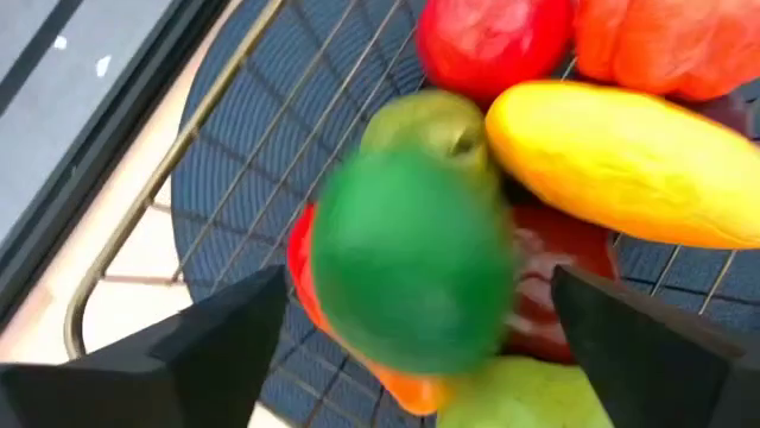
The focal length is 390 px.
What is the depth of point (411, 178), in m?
0.12
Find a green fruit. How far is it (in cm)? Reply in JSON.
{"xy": [412, 253], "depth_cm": 11.2}
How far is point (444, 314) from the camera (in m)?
0.12
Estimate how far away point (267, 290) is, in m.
0.09
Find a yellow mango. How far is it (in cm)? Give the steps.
Position in the image: (647, 170)
Edge pixels: (608, 227), (650, 96)
Size in pixels = sqrt((650 - 608)**2 + (227 - 96)**2) = 138 px
Physical size ~ 5.0 cm
Distance from the camera = focal length * physical size / size in pixels = 390 * 5.0 / 138 = 14.1 cm
